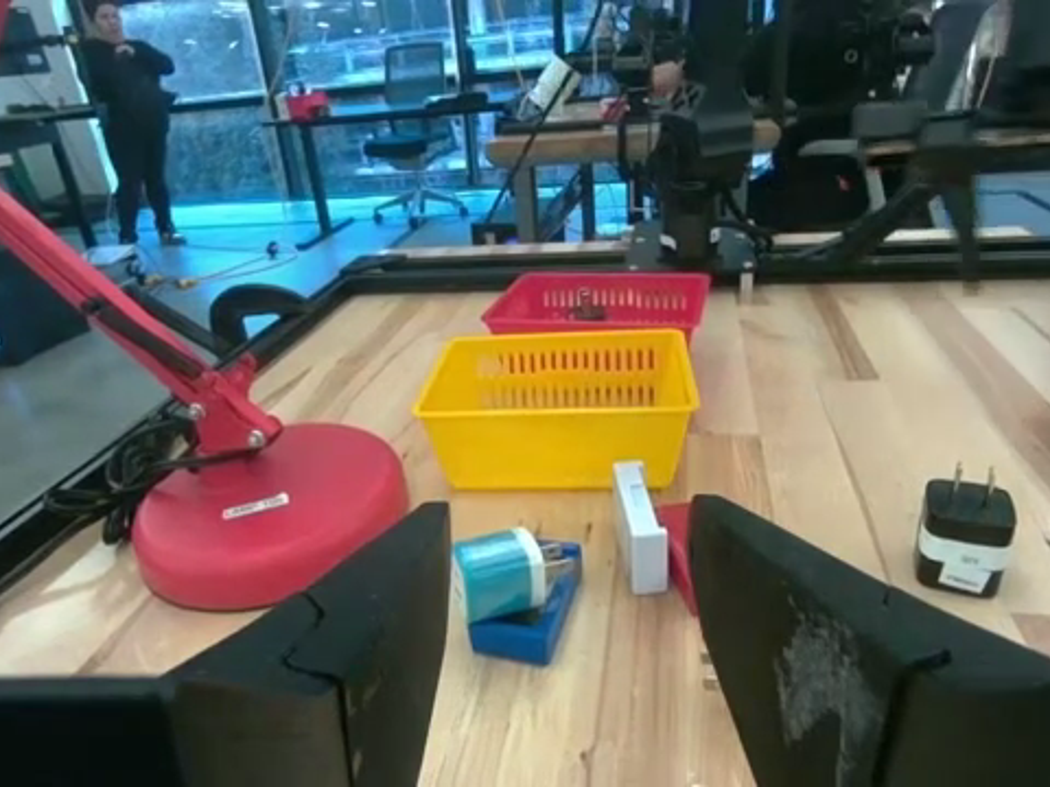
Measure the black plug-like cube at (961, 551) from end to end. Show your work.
Actual size ≈ 4.8 cm
Opposite edges: (954, 590), (976, 481)
Apparent size = √((976 - 954)² + (590 - 481)²) = 111 px
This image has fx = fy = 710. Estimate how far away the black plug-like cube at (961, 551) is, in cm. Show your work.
Depth = focal length × actual size / apparent size = 710 × 4.8 / 111 = 30.7 cm
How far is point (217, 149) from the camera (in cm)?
485.2
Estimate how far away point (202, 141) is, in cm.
483.7
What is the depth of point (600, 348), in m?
0.457
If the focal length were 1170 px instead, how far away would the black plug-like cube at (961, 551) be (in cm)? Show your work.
Depth = focal length × actual size / apparent size = 1170 × 4.8 / 111 = 50.6 cm
